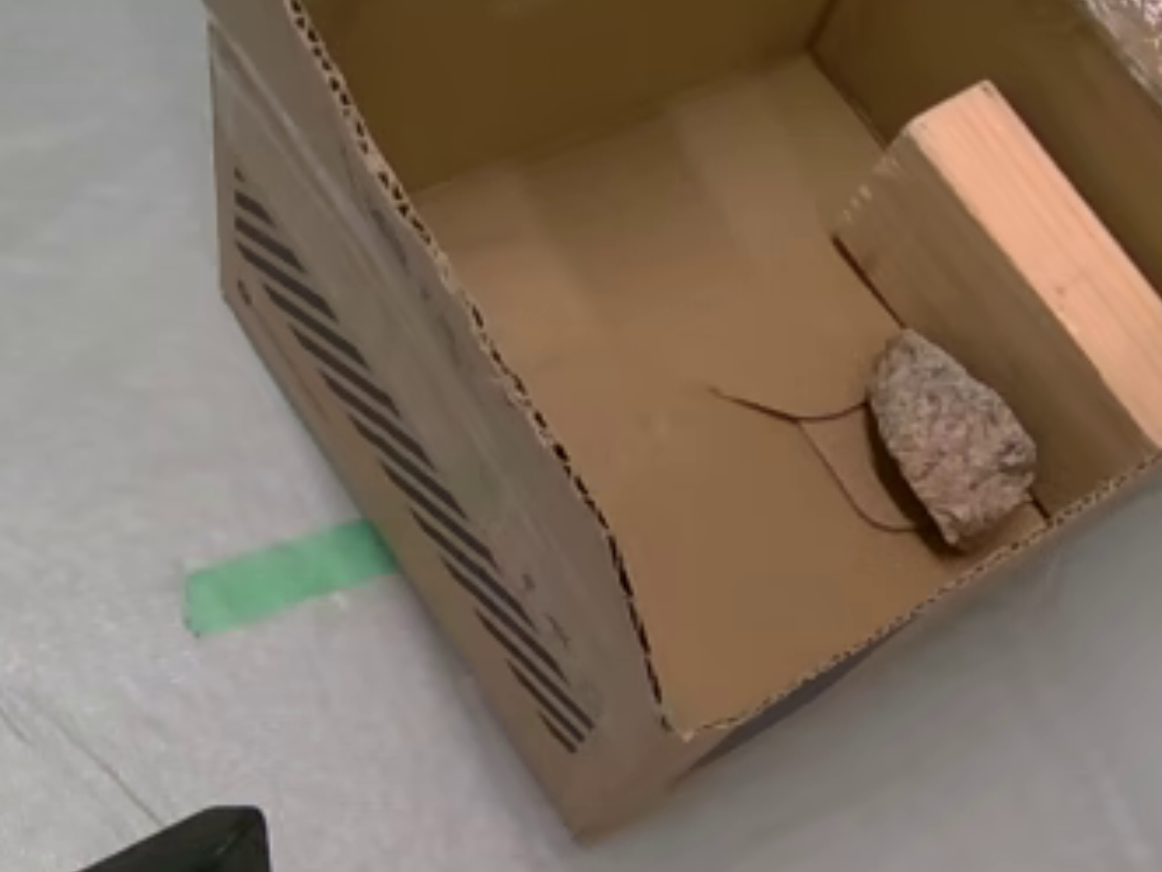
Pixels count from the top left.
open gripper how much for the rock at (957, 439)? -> Around 39 millimeters, I'd say.
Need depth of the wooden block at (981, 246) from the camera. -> 418 millimeters.
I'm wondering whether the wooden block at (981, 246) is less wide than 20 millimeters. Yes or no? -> no
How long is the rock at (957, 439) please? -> It's about 66 millimeters long.
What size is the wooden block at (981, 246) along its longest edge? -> I'd say 123 millimeters.
